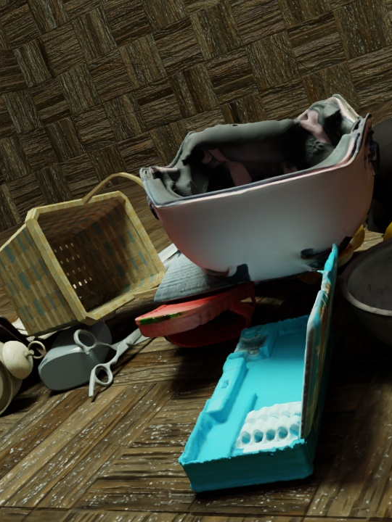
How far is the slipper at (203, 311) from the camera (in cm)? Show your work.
Edges: (140, 333), (256, 302)
True size across the line of sight ≈ 13.3 cm
Size in pixels = sqrt((256 - 140)^2 + (333 - 302)^2) = 120 px
Focal length ≈ 670 px
Distance from the camera = focal length * true size / size in pixels = 670 * 13.3 / 120 = 74.3 cm
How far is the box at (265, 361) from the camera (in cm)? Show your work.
Edges: (334, 245), (301, 479)
True size across the line of sight ≈ 19.1 cm
Size in pixels = sqrt((334 - 301)^2 + (479 - 245)^2) = 236 px
Distance from the camera = focal length * true size / size in pixels = 670 * 19.1 / 236 = 54.2 cm
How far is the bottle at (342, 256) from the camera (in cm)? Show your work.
Edges: (299, 280), (365, 229)
True size across the line of sight ≈ 10.6 cm
Size in pixels = sqrt((365 - 299)^2 + (280 - 229)^2) = 83 px
Distance from the camera = focal length * true size / size in pixels = 670 * 10.6 / 83 = 85.6 cm
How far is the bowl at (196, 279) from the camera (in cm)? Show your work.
Edges: (154, 295), (250, 279)
True size across the line of sight ≈ 11.3 cm
Size in pixels = sqrt((250 - 154)^2 + (295 - 279)^2) = 97 px
Distance from the camera = focal length * true size / size in pixels = 670 * 11.3 / 97 = 78.1 cm
